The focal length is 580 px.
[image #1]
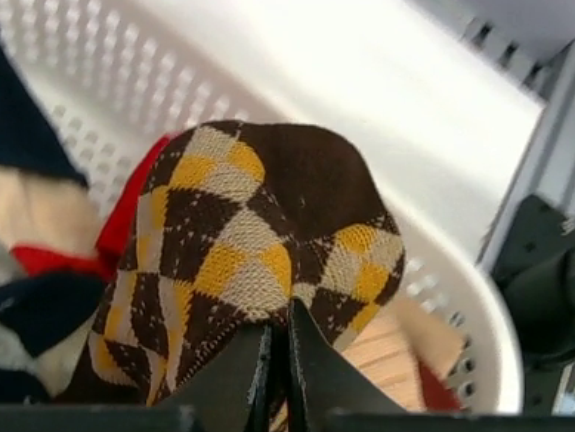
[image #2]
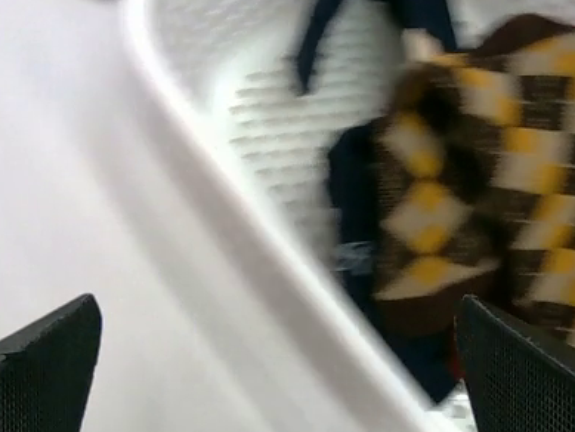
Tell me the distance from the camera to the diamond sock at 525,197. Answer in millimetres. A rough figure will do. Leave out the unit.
217
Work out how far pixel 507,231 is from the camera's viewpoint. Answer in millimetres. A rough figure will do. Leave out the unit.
218
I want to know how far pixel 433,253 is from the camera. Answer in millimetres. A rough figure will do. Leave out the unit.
222
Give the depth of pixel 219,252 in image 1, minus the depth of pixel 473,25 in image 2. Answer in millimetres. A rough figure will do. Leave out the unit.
-231
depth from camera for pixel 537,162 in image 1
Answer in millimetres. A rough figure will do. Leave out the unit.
462
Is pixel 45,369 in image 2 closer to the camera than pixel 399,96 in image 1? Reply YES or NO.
YES
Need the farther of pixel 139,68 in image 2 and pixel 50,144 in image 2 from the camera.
pixel 50,144 in image 2
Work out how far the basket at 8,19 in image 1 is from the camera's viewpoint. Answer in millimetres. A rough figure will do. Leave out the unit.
305
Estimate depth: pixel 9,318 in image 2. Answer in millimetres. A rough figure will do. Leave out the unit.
286
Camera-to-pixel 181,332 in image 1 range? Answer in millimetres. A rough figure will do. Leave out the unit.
126
